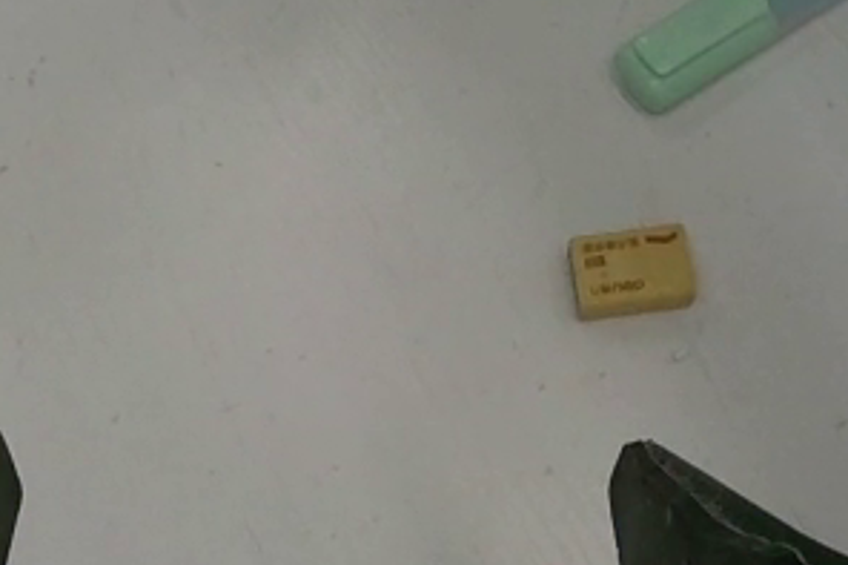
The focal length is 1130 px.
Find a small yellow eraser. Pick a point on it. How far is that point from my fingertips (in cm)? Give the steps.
Where the fingertips would meet: at (311, 469), depth: about 14.9 cm
Small yellow eraser: at (628, 271), depth: about 31.3 cm
Forward = object depth - fingertip depth = 31.3 - 14.9 = 16.4 cm
Right of the fingertips: about 8.1 cm
Down from the fingertips: about -3.7 cm
Distance = sqrt(forward^2 + right^2 + down^2) = sqrt(16.4^2 + 8.1^2 + (-3.7)^2) = 18.7 cm
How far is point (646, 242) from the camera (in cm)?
31.5
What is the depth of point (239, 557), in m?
0.315
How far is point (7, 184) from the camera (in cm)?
36.2
